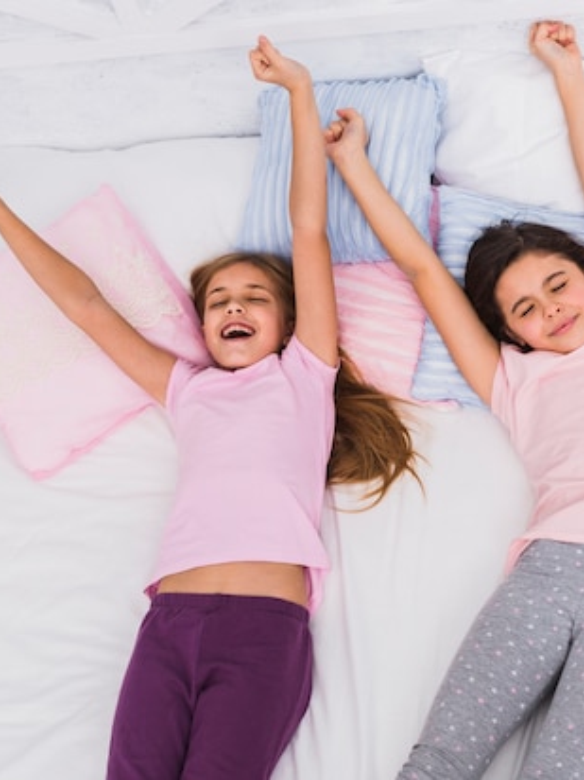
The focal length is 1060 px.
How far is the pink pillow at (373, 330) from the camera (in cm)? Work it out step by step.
Edge pixels: (384, 261), (398, 398)
Actual span ≈ 23.2 cm
Span in the image = sqrt((398 - 384)^2 + (398 - 261)^2) = 138 px
Depth = focal length * actual span / span in the image = 1060 * 23.2 / 138 = 178.2 cm
